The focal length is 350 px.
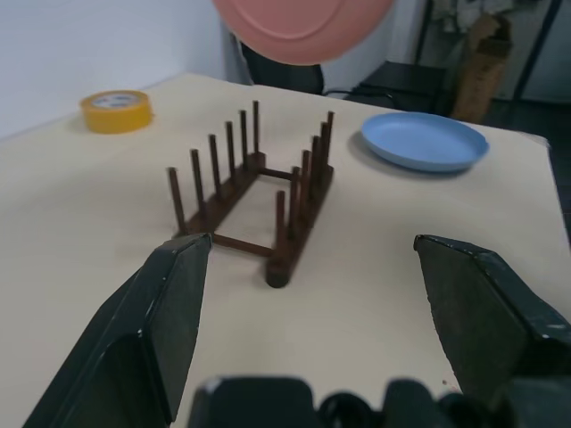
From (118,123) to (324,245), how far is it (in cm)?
38.7

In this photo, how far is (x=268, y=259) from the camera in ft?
0.986

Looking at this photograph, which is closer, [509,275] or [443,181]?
[509,275]

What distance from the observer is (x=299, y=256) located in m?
0.330

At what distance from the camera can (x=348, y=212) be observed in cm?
39.4

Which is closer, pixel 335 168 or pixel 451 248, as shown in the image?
pixel 451 248

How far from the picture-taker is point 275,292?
30.0 centimetres

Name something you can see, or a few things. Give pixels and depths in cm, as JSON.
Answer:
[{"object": "rack", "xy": [254, 192], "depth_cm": 42.2}]

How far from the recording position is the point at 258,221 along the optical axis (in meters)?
0.378

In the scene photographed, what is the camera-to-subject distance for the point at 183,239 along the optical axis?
3.60 inches

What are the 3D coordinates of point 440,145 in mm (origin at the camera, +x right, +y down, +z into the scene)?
(234, -106, 532)

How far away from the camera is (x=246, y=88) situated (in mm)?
732

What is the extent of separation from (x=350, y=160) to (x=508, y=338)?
44.0cm

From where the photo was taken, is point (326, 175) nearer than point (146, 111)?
Yes

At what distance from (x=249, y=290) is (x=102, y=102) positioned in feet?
1.407

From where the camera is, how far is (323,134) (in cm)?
37.1

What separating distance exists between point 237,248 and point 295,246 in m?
0.057

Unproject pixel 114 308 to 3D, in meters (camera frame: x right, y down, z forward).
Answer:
(-0.031, 0.017, 0.063)
